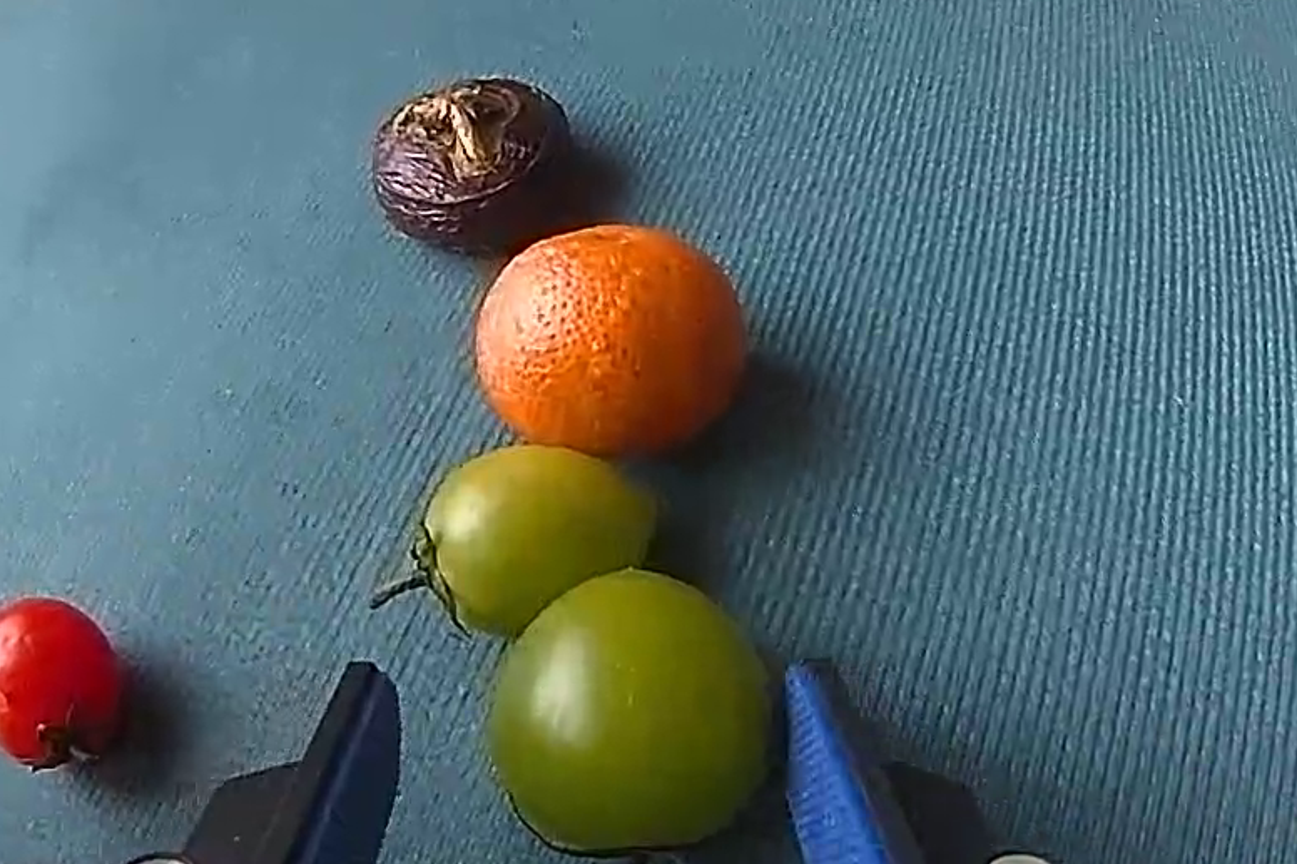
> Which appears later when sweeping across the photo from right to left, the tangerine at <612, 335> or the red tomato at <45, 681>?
The red tomato.
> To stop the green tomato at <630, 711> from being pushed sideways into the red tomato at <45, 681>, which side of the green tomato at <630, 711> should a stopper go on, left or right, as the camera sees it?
Left.
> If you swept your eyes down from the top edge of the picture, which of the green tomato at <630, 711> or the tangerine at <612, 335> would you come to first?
The tangerine.
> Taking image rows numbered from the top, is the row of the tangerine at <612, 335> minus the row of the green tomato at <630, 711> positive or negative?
Negative.
